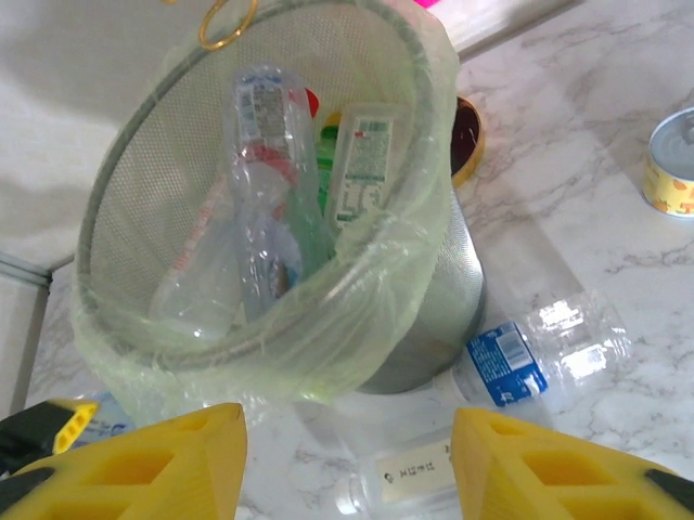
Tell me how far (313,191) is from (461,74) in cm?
40.6

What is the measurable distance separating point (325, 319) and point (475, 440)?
11.8 cm

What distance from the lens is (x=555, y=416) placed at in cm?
37.0

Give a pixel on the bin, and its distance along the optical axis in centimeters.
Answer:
(130, 173), 33.5 centimeters

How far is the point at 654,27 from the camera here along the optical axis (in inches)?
18.50

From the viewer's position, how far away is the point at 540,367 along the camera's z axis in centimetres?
36.5

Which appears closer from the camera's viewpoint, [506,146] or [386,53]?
[386,53]

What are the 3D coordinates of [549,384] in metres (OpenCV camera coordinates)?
(0.183, 0.109, 0.383)

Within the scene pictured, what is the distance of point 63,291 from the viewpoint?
820mm

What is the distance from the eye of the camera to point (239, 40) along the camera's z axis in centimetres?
32.6

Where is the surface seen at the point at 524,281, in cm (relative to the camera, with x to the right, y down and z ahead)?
(17.9, 1.8, 42.8)

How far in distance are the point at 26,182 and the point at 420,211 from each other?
0.74 meters

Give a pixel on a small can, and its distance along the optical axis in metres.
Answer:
(672, 163), 0.350 metres

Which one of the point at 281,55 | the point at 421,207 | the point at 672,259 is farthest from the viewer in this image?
the point at 672,259

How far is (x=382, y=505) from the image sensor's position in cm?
40.7

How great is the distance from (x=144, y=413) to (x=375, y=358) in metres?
0.14

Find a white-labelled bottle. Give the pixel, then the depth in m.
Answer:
(407,477), 0.353 m

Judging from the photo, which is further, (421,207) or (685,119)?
(685,119)

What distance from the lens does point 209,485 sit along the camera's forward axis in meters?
0.07

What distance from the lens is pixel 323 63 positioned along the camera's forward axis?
0.33m

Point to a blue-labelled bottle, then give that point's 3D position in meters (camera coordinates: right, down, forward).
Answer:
[543, 352], at (0.177, 0.080, 0.381)
